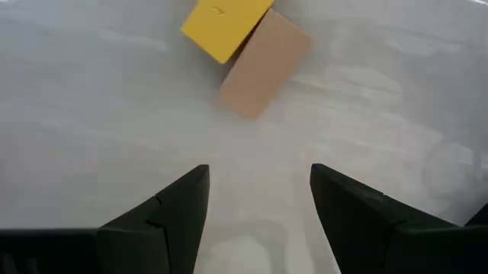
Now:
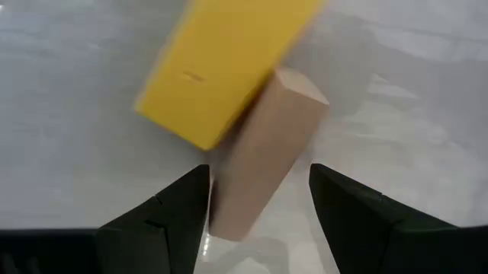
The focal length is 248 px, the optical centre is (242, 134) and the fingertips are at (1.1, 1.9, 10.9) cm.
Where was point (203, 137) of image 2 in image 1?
[221, 53]
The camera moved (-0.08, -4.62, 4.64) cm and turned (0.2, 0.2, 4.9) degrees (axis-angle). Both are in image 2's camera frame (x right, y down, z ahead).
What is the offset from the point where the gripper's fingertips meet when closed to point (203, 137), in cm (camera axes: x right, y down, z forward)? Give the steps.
Same point in image 1: (221, 53)
Lens distortion: small
Without the rotation = (221, 53) rotated by (-0.2, -0.2, -4.9) degrees = (213, 56)
Parallax in y = 56 − 137 = -81 px
Pixels from centre = 56 − 134 = -78 px
Depth = (focal length × move down − pixels from centre × move ahead) ÷ parallax = (248 × (-4.62) − (-78) × 4.64) ÷ (-81) = (-1145.76 − (-361.92)) ÷ (-81) = -783.84 ÷ (-81) = 9.7 cm
Right of the camera = (x − centre x) × depth ÷ focal length = (203 − 242) × 9.7 ÷ 248 = -1.5 cm
Down from the camera = (y − centre y) × depth ÷ focal length = (137 − 134) × 9.7 ÷ 248 = 0.1 cm
From the fingertips = (right, down, depth) − fingertips = (-1.5, 0.1, 9.7) − (1.1, 1.9, 10.9) = (-2.6, -1.8, -1.2) cm
If I closed now, would that point be between the fingertips? no
